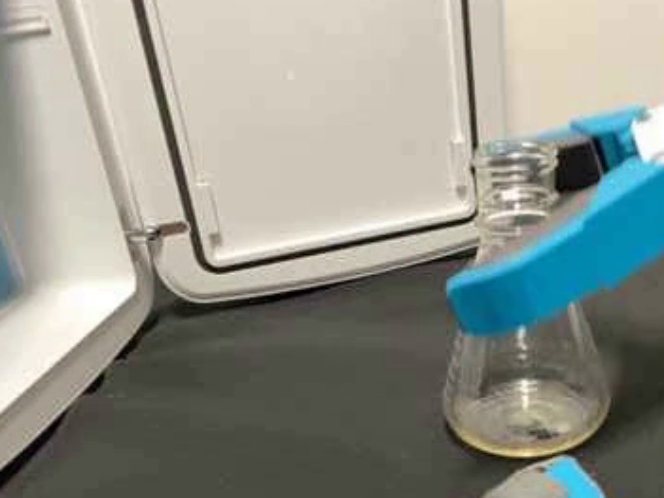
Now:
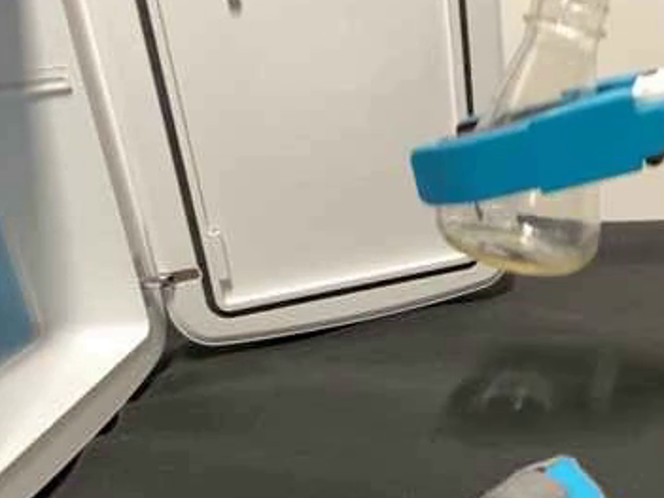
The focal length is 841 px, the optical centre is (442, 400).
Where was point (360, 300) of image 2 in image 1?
[357, 255]
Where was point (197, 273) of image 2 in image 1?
[185, 227]
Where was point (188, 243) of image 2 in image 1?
[175, 195]
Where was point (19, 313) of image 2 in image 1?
[1, 267]
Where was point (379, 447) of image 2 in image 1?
[376, 405]
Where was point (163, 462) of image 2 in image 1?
[153, 421]
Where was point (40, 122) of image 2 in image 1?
[18, 64]
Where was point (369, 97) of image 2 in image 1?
[363, 41]
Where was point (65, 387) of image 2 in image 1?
[49, 343]
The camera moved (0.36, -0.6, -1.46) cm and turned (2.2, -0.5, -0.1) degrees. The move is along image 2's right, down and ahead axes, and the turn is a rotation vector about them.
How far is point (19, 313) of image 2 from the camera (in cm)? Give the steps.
Same point in image 1: (1, 267)
Lens distortion: too large to triangulate
Estimated depth: about 56.0 cm
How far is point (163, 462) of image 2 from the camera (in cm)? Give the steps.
Same point in image 1: (153, 421)
Lens distortion: small
Corrected for the turn = (153, 421) rotated by (-2.2, 0.5, 0.1) degrees = (161, 453)
Shift in y = 453 - 462 = -9 px, too small to triangulate
Estimated depth: about 46.8 cm
